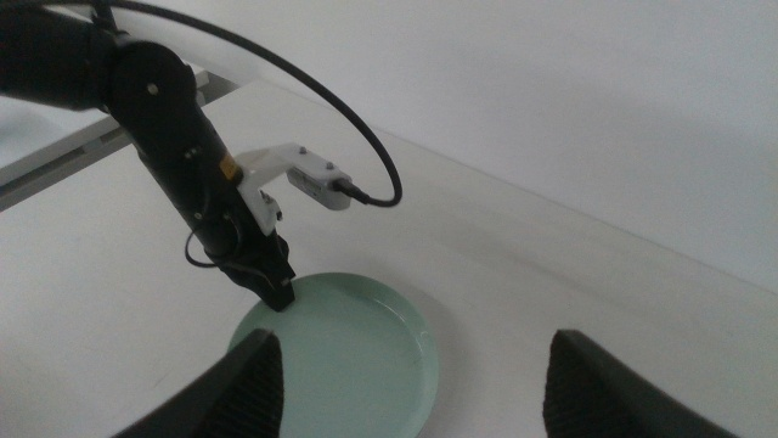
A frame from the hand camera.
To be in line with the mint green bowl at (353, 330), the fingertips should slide 4.4 cm left.
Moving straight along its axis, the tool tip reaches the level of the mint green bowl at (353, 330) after 37.4 cm.
